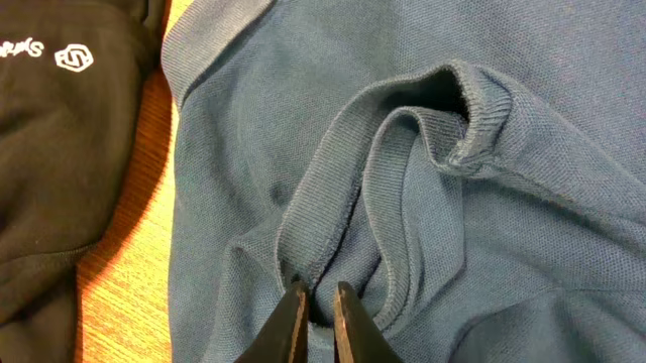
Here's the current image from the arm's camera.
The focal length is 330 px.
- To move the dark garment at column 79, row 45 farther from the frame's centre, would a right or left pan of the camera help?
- Right
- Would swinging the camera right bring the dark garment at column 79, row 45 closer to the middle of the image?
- No
